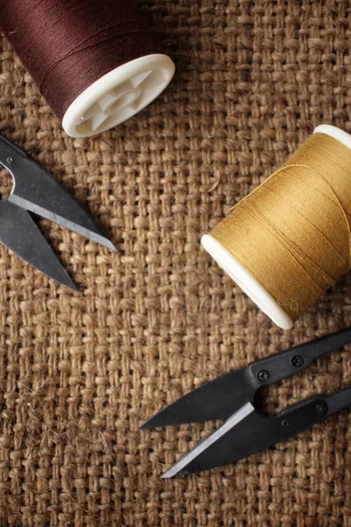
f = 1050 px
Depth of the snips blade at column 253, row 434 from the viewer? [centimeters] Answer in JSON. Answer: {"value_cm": 23.8}
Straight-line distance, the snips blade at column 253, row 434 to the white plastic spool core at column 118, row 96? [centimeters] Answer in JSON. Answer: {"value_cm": 8.2}
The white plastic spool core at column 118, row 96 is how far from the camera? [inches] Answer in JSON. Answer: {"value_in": 9.1}
